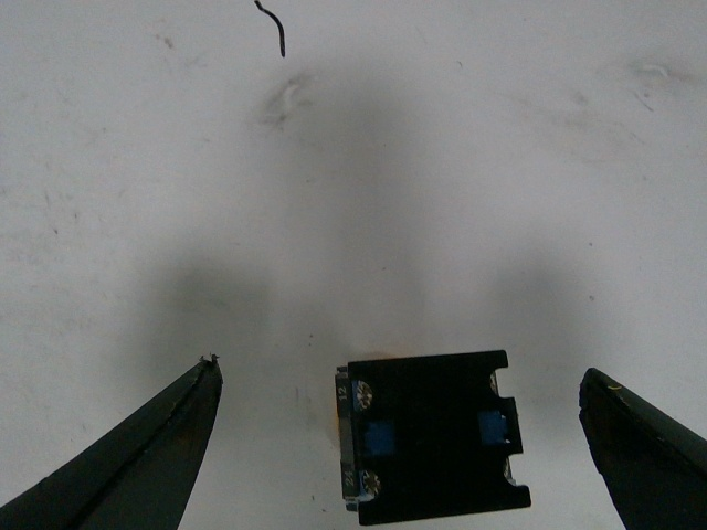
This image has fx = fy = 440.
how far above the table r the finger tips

5.9cm

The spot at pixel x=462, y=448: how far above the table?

7.3cm

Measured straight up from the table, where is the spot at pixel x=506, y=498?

7.2cm

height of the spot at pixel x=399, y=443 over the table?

7.3cm

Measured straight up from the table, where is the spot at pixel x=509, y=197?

0.0cm

